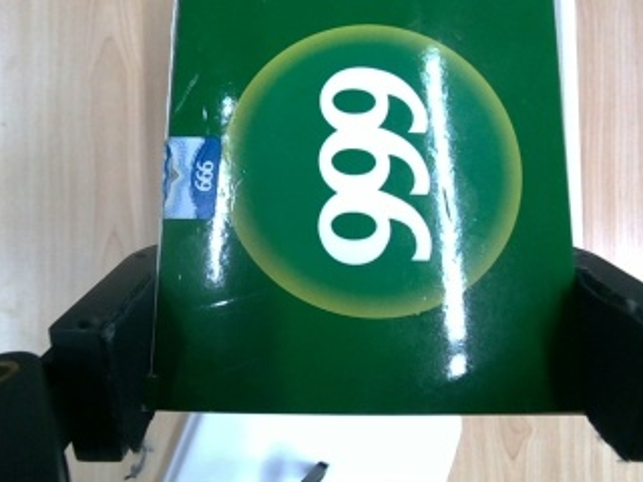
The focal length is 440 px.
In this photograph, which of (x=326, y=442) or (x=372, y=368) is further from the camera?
(x=326, y=442)

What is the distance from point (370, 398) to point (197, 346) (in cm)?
3.3

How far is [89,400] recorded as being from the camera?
0.221 ft

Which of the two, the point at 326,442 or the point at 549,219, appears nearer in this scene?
the point at 549,219

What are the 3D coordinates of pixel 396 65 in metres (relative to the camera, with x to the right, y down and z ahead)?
(0.015, -0.034, 0.085)

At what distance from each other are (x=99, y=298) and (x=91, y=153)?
0.245m

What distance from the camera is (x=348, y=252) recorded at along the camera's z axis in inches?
3.21

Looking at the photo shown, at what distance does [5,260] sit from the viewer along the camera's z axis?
0.270 m

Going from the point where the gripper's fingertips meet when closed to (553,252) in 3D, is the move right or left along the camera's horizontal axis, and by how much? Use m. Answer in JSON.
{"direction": "right", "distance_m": 0.035}

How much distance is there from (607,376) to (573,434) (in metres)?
0.339

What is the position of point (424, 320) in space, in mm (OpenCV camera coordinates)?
(19, 15, 80)

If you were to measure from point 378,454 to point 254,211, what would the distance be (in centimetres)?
26.2

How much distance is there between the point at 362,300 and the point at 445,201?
2.4 centimetres

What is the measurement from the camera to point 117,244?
0.927 feet

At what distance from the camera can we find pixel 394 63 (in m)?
0.086

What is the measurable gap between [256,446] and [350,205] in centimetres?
23.8

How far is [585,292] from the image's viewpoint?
0.078m

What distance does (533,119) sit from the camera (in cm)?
8.4

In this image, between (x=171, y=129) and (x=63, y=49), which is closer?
(x=171, y=129)

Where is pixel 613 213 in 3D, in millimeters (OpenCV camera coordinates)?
(240, -22, 356)

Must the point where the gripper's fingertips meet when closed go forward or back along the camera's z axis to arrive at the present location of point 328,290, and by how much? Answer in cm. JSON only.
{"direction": "back", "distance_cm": 3.2}

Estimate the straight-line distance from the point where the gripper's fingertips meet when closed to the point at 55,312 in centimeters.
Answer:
24.4

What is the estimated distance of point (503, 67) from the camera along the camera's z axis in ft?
0.279

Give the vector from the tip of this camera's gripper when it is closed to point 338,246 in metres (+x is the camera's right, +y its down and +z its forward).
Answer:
(-0.005, -0.005, -0.031)

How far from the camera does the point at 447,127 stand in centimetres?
8.4
